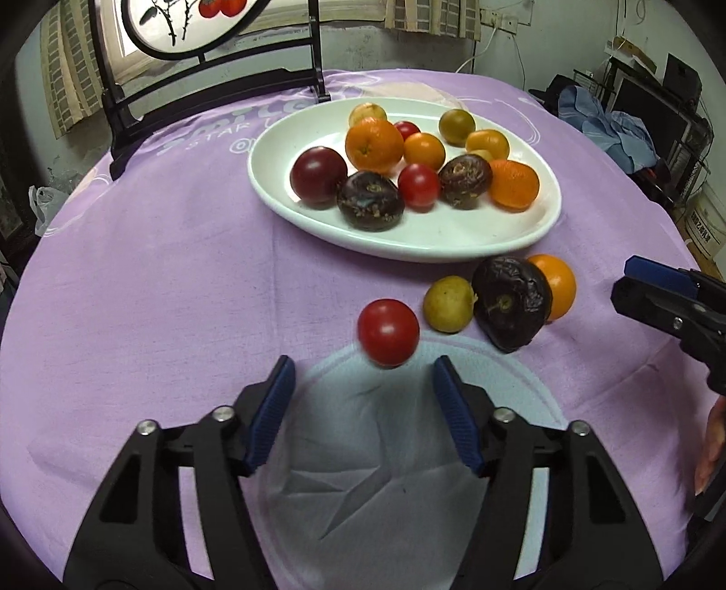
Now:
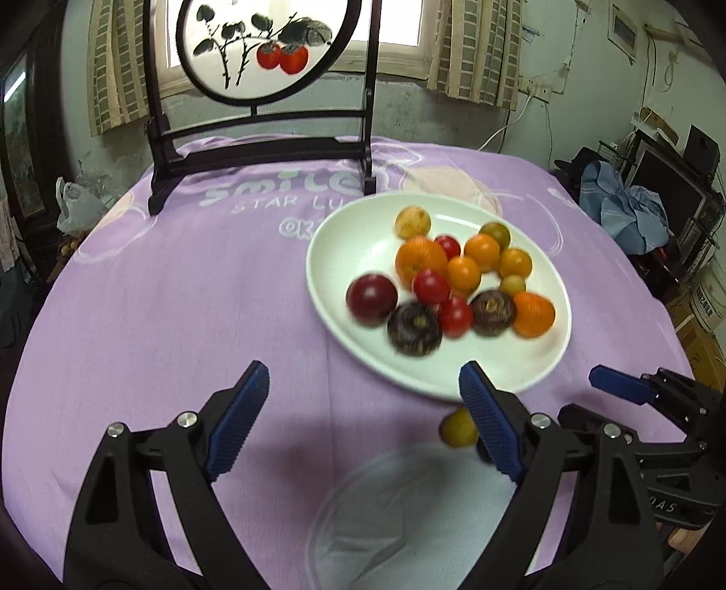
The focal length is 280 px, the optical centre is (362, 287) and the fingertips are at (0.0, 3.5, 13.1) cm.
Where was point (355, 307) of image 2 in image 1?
[300, 183]
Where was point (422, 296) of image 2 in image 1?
[377, 169]
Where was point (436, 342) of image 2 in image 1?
[397, 210]
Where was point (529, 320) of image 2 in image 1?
[508, 184]
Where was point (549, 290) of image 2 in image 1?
[527, 160]
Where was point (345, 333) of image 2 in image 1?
[291, 211]
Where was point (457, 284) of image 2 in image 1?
[418, 159]
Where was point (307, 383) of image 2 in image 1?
[250, 276]
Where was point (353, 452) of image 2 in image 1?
[304, 348]
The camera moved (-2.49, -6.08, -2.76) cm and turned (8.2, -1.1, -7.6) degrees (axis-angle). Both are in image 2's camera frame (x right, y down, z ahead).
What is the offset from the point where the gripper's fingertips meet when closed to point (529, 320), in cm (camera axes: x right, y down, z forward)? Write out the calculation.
Same point in image 1: (508, 184)
Lens distortion: too large to triangulate
Depth ≈ 20.2 cm
Right of the camera ≈ 13.9 cm
Down from the camera ≈ 2.7 cm
From the fingertips = (right, down, depth) − fingertips = (13.9, 2.7, 20.2) − (0.0, 3.5, 13.1) = (13.9, -0.8, 7.1) cm
Between the fingers? no
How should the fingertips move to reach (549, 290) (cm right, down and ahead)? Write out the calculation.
Same point in image 1: (527, 160)
Lens distortion: too large to triangulate
Depth ≈ 24.2 cm
Right of the camera ≈ 19.3 cm
Down from the camera ≈ 0.2 cm
From the fingertips = (right, down, depth) − fingertips = (19.3, 0.2, 24.2) − (0.0, 3.5, 13.1) = (19.3, -3.3, 11.1) cm
Between the fingers? no
